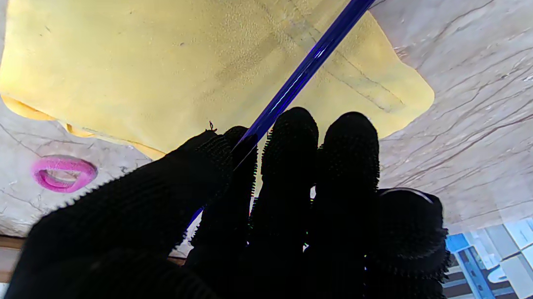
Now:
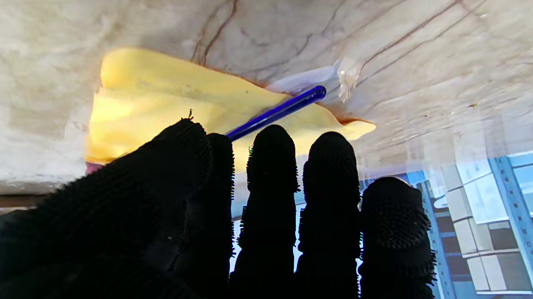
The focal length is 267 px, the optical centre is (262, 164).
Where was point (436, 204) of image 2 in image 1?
[491, 277]
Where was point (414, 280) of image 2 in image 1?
on the gripper
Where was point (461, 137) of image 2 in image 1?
[530, 151]
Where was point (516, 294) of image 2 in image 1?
out of view
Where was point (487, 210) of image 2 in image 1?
out of view
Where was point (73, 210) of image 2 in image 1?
on the gripper
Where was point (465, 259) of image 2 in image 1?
out of view
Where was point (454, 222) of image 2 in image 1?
out of view
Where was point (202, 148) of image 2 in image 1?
on the gripper
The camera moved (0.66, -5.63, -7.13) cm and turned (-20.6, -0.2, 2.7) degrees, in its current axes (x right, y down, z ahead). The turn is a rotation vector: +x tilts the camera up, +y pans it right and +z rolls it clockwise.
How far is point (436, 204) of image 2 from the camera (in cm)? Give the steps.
Same point in image 1: (491, 277)
Lens distortion: small
Without the rotation = (491, 277) rotated by (20.6, 0.2, -2.7) degrees = (479, 165)
Parallax in x = 479 - 436 = 43 px
Pixels from centre = 479 - 262 = 217 px
Depth = (focal length * move right - pixels from centre * move ahead) / parallax = (267 * 0.66 - 217 * (-7.13)) / 43 = (176.22 - (-1547.21)) / 43 = 1723.43 / 43 = 40.1 cm
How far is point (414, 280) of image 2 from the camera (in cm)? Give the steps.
Same point in image 1: it moves with the camera, so can't triangulate
Estimated depth ≈ 9.6 cm
